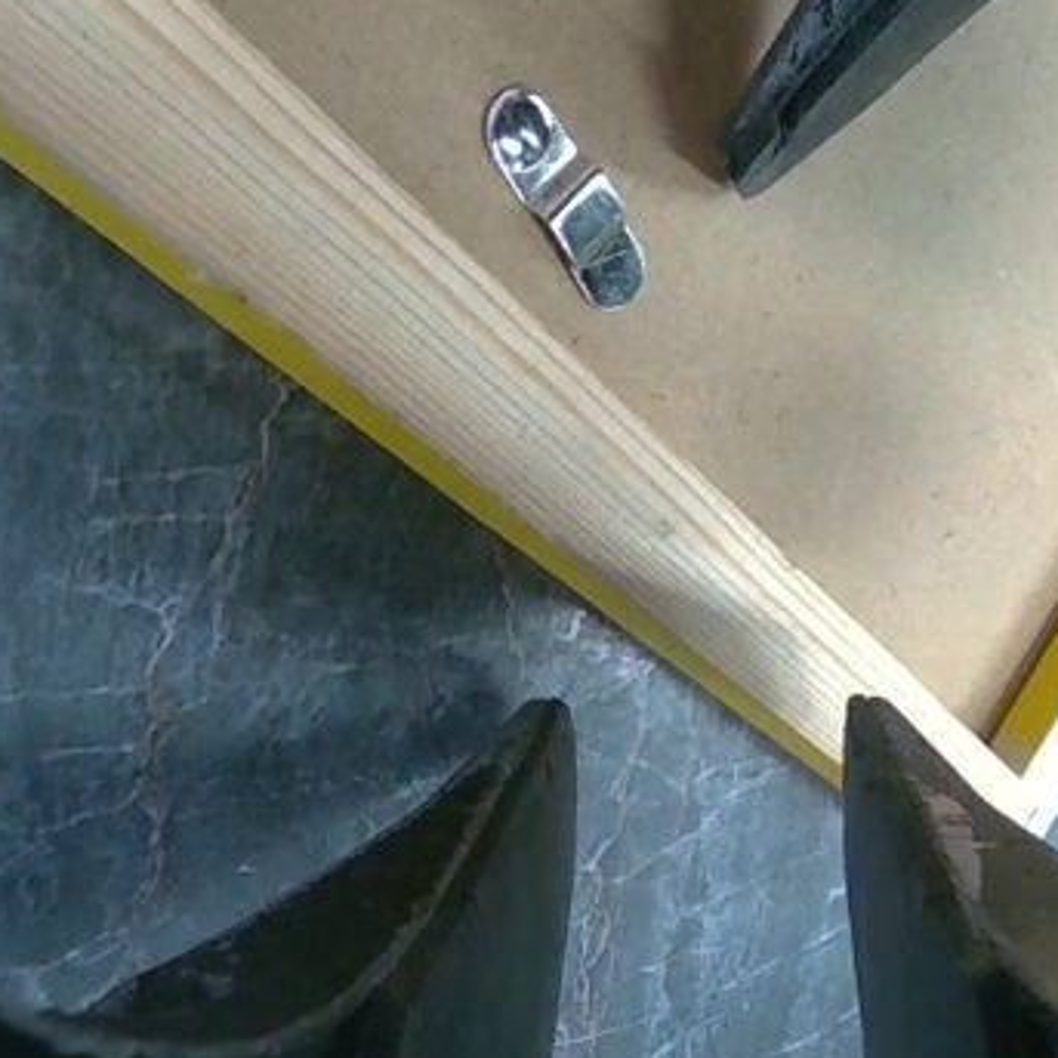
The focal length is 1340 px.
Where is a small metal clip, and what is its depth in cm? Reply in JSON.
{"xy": [550, 174], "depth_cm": 12.2}
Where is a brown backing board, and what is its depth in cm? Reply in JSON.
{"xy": [914, 343], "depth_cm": 16.3}
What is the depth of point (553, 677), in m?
0.155
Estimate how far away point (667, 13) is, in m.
0.126
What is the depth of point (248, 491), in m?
0.124
